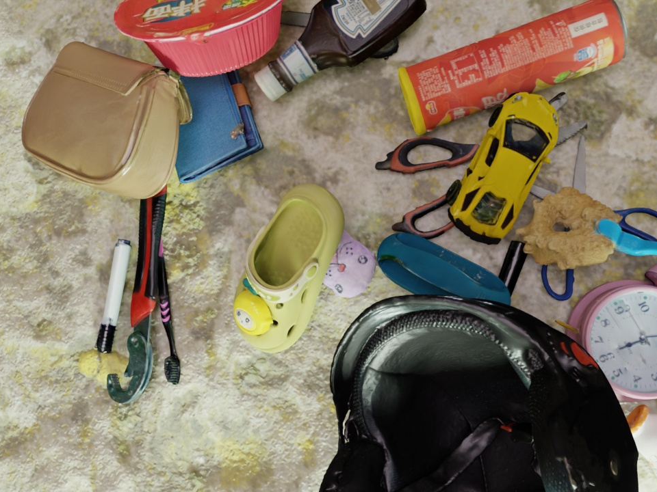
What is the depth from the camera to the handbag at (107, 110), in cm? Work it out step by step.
Edges: (29, 103), (177, 153)
Real span across the view ≈ 17.1 cm
Span in pixels = √((177 - 29)² + (153 - 103)²) = 156 px
Focal length ≈ 630 px
Depth = focal length × real span / span in pixels = 630 × 17.1 / 156 = 69.1 cm
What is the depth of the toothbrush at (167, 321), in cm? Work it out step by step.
Edges: (161, 242), (174, 384)
Real span across the view ≈ 16.0 cm
Span in pixels = √((174 - 161)² + (384 - 242)²) = 143 px
Depth = focal length × real span / span in pixels = 630 × 16.0 / 143 = 70.5 cm
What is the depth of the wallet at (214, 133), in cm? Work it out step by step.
Edges: (188, 76), (188, 182)
Real span across the view ≈ 12.0 cm
Span in pixels = 182 - 76 = 106 px
Depth = focal length × real span / span in pixels = 630 × 12.0 / 106 = 71.3 cm
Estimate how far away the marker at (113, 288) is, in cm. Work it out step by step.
Edges: (124, 239), (103, 353)
Real span across the view ≈ 13.2 cm
Span in pixels = √((124 - 103)² + (353 - 239)²) = 116 px
Depth = focal length × real span / span in pixels = 630 × 13.2 / 116 = 71.7 cm
